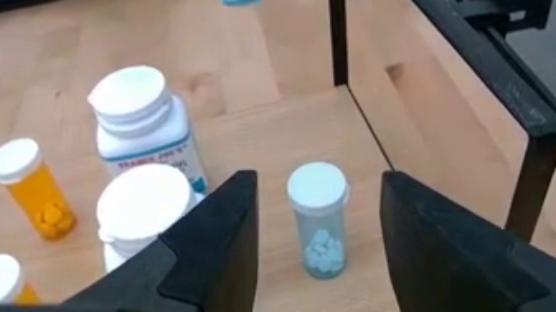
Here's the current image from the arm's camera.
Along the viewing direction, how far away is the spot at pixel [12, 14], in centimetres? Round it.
Looks like 62 cm.
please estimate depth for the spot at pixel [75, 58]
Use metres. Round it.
Around 0.53 m.
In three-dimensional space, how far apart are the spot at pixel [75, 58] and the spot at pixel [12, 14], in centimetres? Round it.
I get 16 cm.
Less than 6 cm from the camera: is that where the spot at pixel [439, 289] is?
No
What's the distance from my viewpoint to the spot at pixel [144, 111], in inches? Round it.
10 in or so.
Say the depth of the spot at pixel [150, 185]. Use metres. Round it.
Around 0.22 m.
